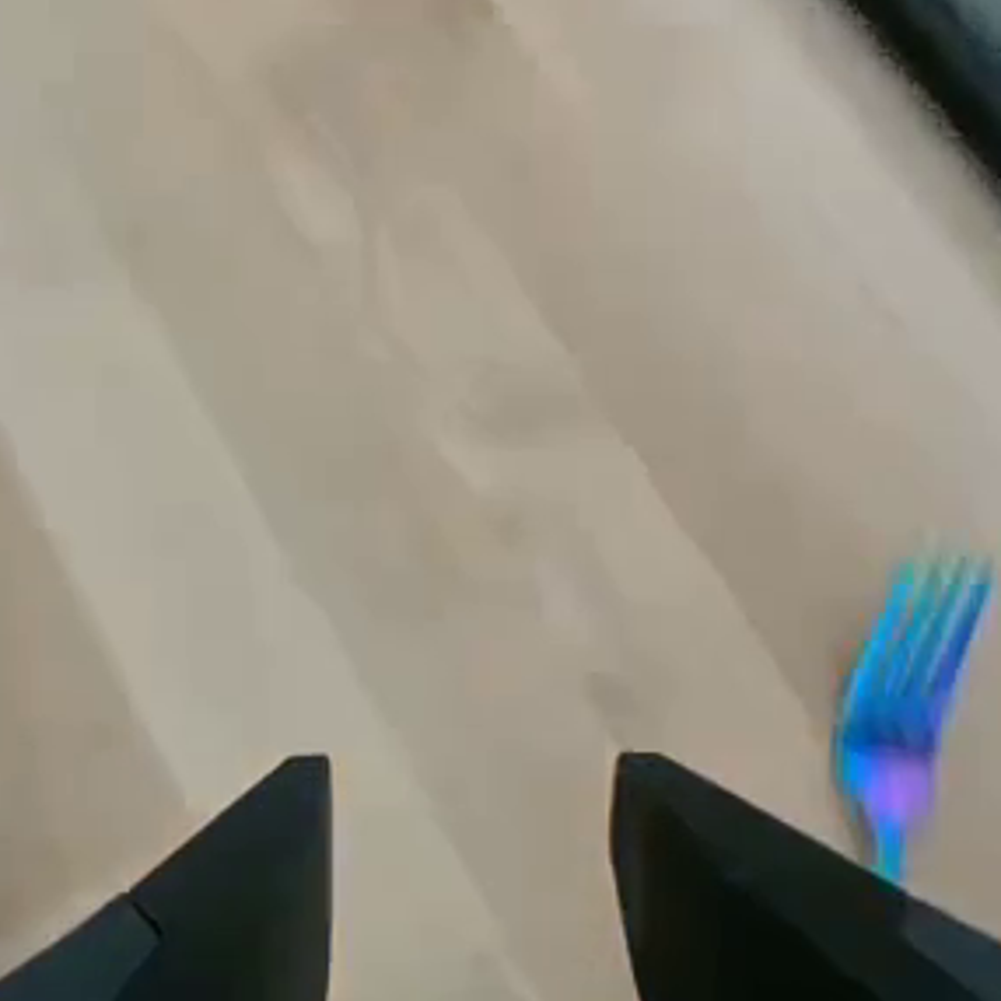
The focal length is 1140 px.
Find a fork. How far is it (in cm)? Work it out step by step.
Location: (901, 684)
Edge pixels: (843, 694), (948, 723)
Apparent size = sqrt((948 - 843)^2 + (723 - 694)^2) = 109 px
True size ≈ 2.7 cm
Distance from the camera = focal length * true size / apparent size = 1140 * 2.7 / 109 = 28.2 cm
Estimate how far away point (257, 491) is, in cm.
26.2
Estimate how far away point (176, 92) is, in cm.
30.0
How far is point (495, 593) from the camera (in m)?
0.264
